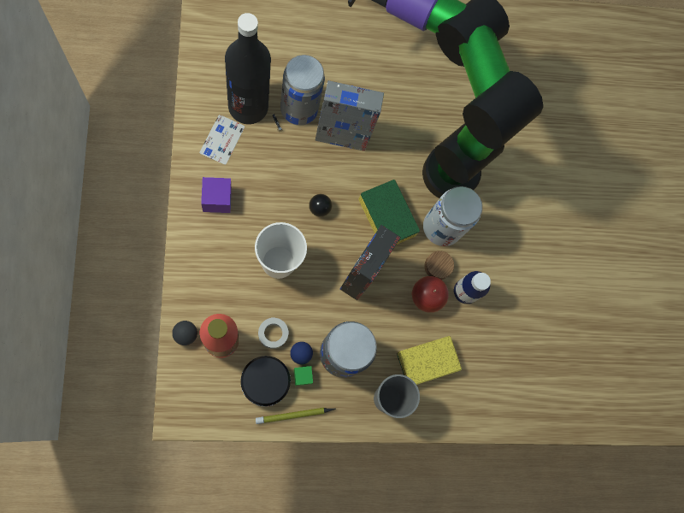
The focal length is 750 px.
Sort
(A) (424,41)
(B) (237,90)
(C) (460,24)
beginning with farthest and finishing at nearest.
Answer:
(A) (424,41), (B) (237,90), (C) (460,24)

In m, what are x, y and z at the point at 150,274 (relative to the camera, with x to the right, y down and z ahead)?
(-0.523, 0.050, 2.042)

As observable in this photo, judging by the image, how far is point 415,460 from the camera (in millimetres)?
2013

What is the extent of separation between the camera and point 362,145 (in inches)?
55.37

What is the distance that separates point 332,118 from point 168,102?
0.996m

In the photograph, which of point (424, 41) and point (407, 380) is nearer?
point (407, 380)

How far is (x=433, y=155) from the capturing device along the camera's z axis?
4.620 feet

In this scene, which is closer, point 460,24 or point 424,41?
point 460,24

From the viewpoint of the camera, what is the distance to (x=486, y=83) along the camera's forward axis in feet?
3.747

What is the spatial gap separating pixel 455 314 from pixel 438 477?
79.8 centimetres

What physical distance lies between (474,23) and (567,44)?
42.3cm

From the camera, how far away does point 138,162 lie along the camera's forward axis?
2.108m

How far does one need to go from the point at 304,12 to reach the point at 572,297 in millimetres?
760

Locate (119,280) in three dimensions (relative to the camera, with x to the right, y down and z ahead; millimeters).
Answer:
(-603, 66, 2028)

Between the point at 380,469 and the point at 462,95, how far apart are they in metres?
1.035

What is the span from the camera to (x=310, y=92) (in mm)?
1298

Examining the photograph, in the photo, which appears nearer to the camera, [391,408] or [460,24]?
[460,24]

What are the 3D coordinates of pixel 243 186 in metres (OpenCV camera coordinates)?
(-0.183, -0.129, 1.387)

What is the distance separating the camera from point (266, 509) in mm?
1941

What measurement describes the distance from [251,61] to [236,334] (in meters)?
0.442

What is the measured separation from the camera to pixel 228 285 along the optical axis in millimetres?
1342

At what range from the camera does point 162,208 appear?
2.088 m

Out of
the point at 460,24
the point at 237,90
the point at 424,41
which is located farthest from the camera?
the point at 424,41
